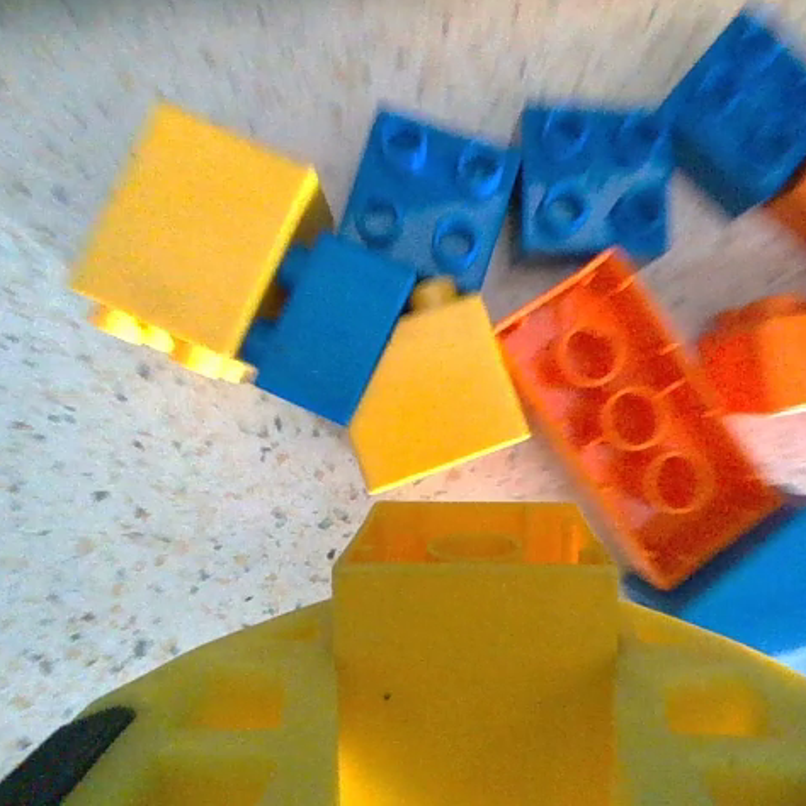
Between the yellow lego seen at (201, 220) and the image centre, which has the larger pixel x-coordinate, the object or the centre?
Options: the centre | the object
the centre
Scanning the image from right to left, is the yellow lego seen at (201, 220) passed before the blue brick seen at (431, 192)?
Options: yes | no
no
